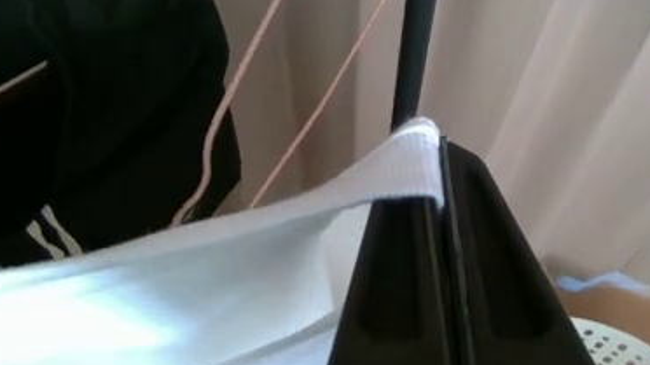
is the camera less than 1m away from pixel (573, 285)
No.
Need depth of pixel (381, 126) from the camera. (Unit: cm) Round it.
91cm.
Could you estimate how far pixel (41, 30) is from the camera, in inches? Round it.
19in.
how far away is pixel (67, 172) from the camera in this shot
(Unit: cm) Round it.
56cm.
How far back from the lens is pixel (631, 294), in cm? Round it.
132cm.
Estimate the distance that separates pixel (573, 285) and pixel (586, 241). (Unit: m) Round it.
0.22m.
